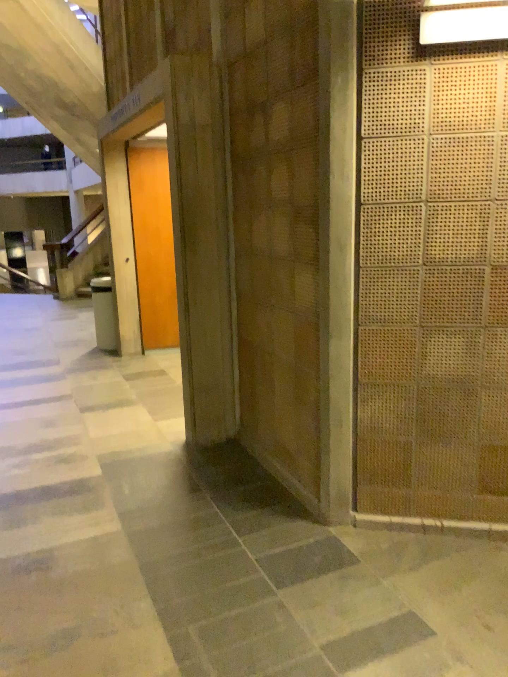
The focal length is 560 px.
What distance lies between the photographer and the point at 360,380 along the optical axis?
243cm

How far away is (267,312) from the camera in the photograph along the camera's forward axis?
3.02m

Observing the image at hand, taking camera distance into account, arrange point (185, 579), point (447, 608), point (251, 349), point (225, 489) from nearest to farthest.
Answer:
point (447, 608) → point (185, 579) → point (225, 489) → point (251, 349)

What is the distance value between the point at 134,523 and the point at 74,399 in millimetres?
2035

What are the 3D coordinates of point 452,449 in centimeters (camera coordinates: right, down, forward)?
(85, 51, 242)

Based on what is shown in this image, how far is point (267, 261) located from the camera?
2963 mm

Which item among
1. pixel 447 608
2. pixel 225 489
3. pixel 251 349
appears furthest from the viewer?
pixel 251 349

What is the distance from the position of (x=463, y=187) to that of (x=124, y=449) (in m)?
2.50

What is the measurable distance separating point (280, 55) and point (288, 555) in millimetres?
2222

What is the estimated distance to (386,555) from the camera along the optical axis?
2400mm

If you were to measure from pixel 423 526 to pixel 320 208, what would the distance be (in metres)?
1.48

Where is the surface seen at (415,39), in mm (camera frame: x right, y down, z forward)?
(601, -1078, 2088)

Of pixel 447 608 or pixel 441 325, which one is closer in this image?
pixel 447 608

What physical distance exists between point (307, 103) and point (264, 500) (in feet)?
6.29

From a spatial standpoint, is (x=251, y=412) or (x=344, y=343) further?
(x=251, y=412)

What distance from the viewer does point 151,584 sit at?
2.27 metres

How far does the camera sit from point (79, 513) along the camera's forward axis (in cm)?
283

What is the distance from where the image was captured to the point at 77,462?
340 centimetres

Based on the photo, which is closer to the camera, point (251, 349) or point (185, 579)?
point (185, 579)

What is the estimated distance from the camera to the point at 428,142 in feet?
7.12

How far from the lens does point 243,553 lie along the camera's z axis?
97.0 inches

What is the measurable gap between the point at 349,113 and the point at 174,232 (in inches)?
53.8

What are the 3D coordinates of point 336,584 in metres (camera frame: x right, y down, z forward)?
(0.33, 1.00, 2.23)
